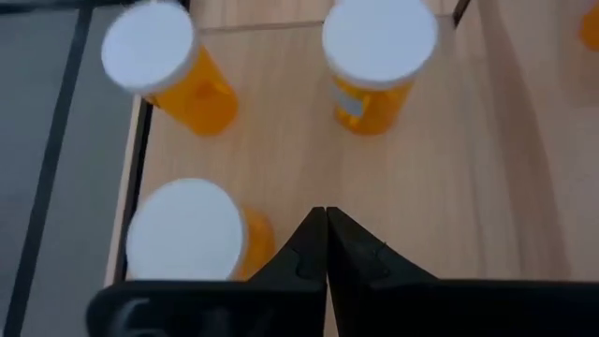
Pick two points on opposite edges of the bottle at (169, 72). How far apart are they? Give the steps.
True size ~ 4.0 cm
Opposite edges: (134, 93), (207, 50)
Size in the image = sqrt((207 - 134)**2 + (93 - 50)**2) = 85 px
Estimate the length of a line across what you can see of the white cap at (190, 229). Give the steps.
True size ~ 4.2 cm
Opposite edges: (129, 229), (244, 229)
Size in the image = 244 - 129 = 115 px
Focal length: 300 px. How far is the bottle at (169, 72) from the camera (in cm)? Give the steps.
Depth = focal length * true size / size in the image = 300 * 4.0 / 85 = 14.1 cm
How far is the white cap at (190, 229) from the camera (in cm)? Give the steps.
Depth = focal length * true size / size in the image = 300 * 4.2 / 115 = 11.0 cm
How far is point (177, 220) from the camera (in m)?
0.108
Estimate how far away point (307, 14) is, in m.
0.254
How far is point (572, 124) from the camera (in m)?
0.205
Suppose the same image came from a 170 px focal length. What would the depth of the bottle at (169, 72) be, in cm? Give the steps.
Depth = focal length * true size / size in the image = 170 * 4.0 / 85 = 8.0 cm
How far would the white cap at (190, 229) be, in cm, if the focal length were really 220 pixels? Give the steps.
Depth = focal length * true size / size in the image = 220 * 4.2 / 115 = 8.0 cm
